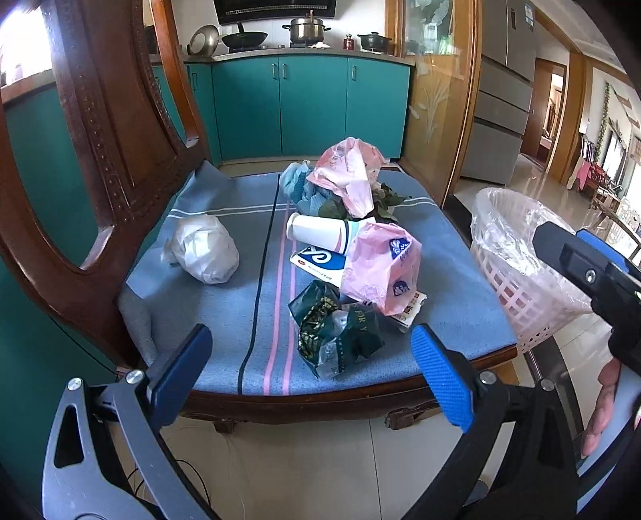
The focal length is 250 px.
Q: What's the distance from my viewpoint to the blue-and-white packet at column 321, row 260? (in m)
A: 0.249
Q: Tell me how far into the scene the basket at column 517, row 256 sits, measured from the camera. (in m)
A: 0.208
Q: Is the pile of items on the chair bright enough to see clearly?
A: Yes, it's well lit
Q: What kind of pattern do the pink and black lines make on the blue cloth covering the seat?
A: Stripes
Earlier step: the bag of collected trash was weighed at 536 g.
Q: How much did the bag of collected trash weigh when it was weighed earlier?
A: 536 g
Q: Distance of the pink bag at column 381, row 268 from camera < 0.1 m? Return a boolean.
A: false
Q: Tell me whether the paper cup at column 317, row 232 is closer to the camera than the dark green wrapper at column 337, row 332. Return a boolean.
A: false
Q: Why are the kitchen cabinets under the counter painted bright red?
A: They aren't red; they're teal
